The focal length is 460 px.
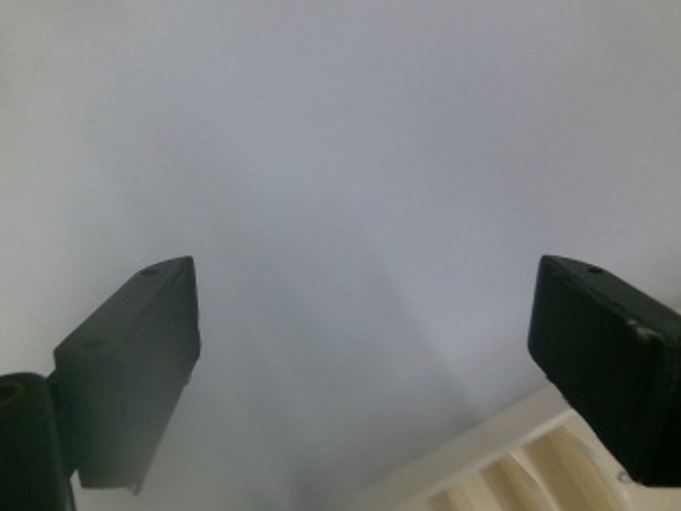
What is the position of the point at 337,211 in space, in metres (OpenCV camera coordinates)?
(-0.002, -0.021, 0.227)

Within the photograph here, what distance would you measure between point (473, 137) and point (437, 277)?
0.070 metres

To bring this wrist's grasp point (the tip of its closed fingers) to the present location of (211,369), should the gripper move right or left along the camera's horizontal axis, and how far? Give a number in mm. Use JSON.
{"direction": "left", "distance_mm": 69}

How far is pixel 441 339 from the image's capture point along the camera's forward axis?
0.729ft

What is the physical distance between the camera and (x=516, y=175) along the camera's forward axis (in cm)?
22.2

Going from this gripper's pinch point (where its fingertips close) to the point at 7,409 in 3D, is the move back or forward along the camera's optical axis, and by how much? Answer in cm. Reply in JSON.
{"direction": "back", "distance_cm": 5.2}

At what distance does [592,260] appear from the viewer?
21.9 centimetres

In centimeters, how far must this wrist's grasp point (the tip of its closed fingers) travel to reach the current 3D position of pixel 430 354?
12.3

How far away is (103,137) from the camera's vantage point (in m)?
0.235

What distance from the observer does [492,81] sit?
0.733ft

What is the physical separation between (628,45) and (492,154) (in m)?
0.080

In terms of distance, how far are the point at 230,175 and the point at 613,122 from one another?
18.5cm

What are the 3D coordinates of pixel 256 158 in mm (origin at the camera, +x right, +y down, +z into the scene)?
(-42, -48, 230)

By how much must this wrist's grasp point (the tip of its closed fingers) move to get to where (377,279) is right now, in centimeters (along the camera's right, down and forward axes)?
(1.3, 0.3, 11.2)

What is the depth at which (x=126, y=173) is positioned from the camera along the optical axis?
23.4 cm

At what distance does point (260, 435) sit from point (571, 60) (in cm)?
23.5

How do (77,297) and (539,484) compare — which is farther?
(77,297)

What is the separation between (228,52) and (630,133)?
198mm

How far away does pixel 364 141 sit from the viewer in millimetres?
227

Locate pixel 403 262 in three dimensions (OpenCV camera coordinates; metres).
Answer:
(0.030, 0.004, 0.224)

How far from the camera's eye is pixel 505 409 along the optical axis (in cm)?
21.9

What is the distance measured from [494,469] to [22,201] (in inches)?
10.63

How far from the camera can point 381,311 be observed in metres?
0.224
